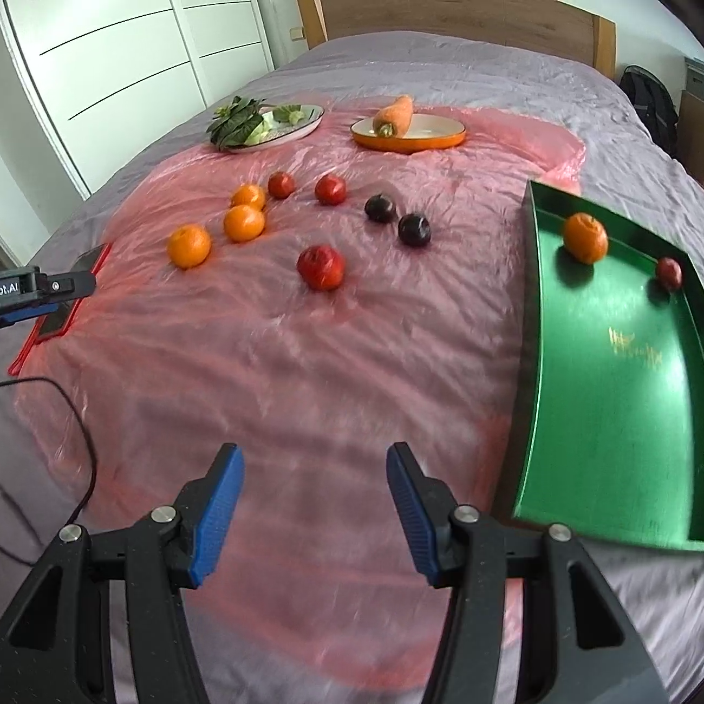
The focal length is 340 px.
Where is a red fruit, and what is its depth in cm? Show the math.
Position in the image: (319, 262)
Endpoints: (297, 268), (344, 268)
Size in the image = 344 - 297 = 47 px
Real size ≈ 3.5 cm
Depth = focal length × real size / size in the image = 340 × 3.5 / 47 = 25.3 cm
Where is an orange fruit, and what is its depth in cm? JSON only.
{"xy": [190, 240], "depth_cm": 29.2}
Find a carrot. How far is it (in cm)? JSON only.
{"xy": [392, 121], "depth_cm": 35.3}
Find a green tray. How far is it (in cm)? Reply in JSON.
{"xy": [596, 431], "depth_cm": 14.5}
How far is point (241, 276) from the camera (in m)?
0.270
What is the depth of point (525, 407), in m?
0.147
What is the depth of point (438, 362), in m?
0.190
